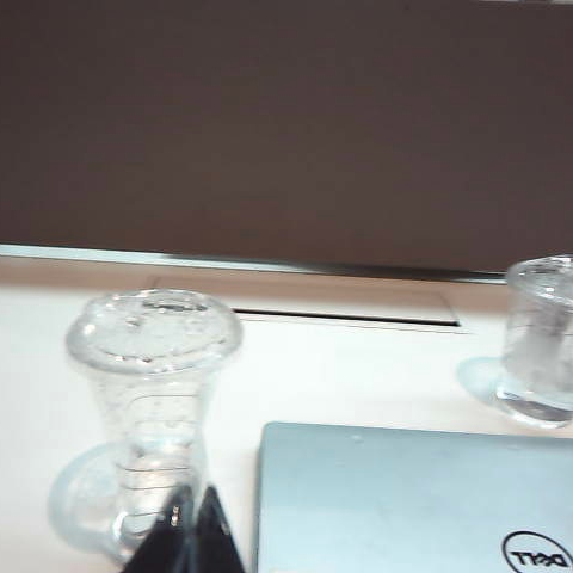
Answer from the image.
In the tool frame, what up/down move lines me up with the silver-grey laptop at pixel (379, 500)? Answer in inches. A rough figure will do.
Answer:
down: 8 inches
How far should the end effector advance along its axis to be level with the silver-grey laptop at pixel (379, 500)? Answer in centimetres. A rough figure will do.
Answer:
18 centimetres
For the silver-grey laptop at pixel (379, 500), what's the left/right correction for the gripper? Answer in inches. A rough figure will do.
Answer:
right: 4 inches
